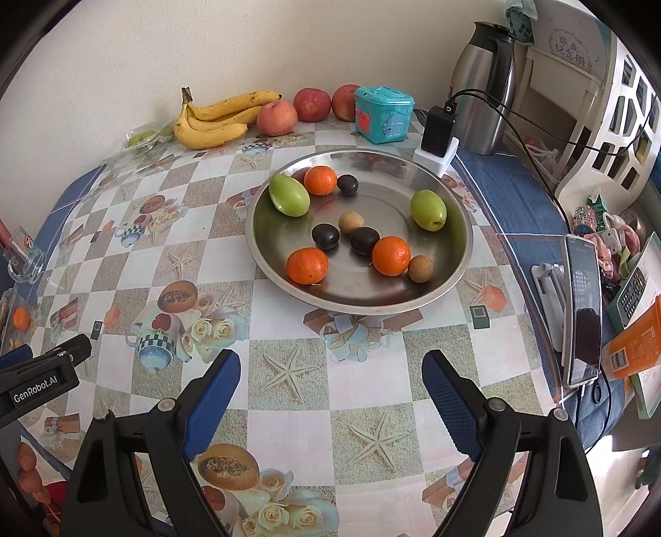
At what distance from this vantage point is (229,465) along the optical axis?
0.497ft

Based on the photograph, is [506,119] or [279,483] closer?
[279,483]

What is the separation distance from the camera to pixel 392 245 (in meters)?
0.221

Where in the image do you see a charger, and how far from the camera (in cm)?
(439,136), 28.0 cm

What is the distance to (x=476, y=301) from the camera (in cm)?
22.4

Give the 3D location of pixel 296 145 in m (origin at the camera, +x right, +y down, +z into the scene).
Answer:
(-0.054, -0.229, 0.370)

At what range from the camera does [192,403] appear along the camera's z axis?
6.9 centimetres

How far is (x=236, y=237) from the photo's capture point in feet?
0.897

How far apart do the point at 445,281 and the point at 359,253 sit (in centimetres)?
8.8

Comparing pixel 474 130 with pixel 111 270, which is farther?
pixel 474 130

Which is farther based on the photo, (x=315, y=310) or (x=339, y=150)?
(x=339, y=150)

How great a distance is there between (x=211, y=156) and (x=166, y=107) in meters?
0.275

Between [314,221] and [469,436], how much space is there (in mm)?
258

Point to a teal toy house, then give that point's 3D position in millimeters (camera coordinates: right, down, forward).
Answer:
[383, 114], at (83, -260, 318)

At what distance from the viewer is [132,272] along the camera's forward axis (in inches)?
10.01

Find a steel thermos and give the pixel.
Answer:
(483, 87)

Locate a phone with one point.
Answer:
[581,322]

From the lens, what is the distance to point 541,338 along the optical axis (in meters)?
0.198

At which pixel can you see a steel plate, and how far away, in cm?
(455, 264), 21.6 cm

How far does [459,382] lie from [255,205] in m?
0.245

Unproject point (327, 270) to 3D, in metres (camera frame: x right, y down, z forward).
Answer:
(-0.002, -0.013, 0.246)

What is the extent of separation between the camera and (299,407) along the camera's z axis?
0.182m
